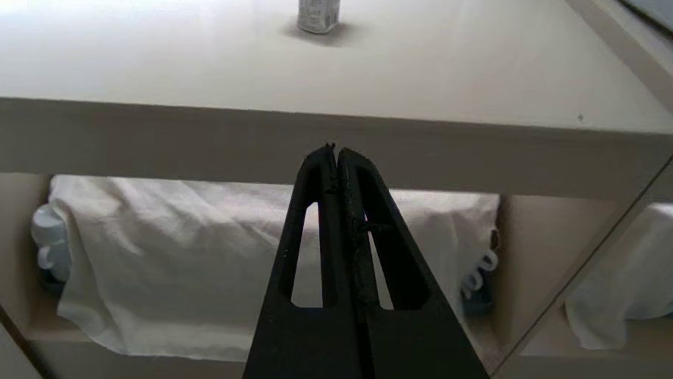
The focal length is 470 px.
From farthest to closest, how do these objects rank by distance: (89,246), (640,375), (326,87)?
1. (640,375)
2. (89,246)
3. (326,87)

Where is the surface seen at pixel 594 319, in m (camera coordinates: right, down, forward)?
(0.461, 0.233, 0.897)

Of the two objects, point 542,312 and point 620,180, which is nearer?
point 620,180

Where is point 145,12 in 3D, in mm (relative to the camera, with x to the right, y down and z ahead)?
(-225, -208, 546)

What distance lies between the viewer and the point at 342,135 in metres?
0.46

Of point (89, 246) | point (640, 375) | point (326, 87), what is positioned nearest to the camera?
point (326, 87)

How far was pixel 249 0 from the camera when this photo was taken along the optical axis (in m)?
0.60

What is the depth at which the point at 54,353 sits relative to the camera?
784mm

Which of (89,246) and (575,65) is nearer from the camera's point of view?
(575,65)

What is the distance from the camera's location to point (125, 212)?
2.420 feet

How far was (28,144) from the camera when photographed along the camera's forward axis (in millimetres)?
450

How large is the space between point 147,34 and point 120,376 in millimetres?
650

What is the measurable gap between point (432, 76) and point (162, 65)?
0.28 metres

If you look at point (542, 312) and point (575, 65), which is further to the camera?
point (542, 312)

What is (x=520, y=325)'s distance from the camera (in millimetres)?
798

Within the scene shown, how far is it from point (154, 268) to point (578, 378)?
80.1cm

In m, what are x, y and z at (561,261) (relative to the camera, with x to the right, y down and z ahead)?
(0.313, 0.102, 0.698)

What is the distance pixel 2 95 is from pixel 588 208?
26.49 inches

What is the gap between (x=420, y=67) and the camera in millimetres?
525

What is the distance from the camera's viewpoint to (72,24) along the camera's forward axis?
0.51 meters

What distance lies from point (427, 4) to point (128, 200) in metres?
0.53

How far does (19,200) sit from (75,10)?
0.34 metres

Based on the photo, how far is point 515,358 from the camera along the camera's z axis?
33.91 inches
